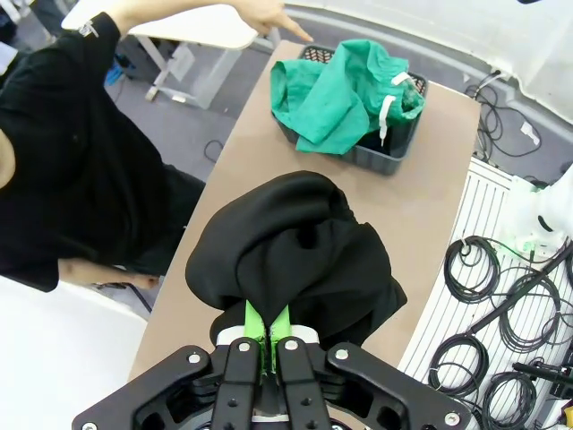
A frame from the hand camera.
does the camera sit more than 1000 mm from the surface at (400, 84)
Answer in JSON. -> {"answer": false}
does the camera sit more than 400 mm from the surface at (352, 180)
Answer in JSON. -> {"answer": true}
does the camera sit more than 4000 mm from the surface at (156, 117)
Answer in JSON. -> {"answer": false}
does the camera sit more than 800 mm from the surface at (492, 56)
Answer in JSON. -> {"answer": true}
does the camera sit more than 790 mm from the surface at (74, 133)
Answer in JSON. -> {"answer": false}
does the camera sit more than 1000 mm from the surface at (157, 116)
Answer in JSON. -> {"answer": true}
